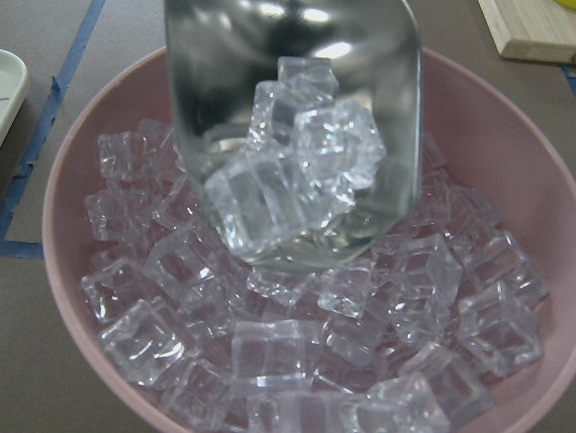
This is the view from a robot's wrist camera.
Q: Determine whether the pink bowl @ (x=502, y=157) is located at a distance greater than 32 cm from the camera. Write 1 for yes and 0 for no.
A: 0
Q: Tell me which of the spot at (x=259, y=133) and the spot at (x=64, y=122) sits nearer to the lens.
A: spot at (x=259, y=133)
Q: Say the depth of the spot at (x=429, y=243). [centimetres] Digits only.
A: 20.8
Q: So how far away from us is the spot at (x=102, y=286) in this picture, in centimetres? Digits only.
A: 16.4
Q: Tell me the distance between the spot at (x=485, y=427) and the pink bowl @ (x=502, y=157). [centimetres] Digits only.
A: 12.7
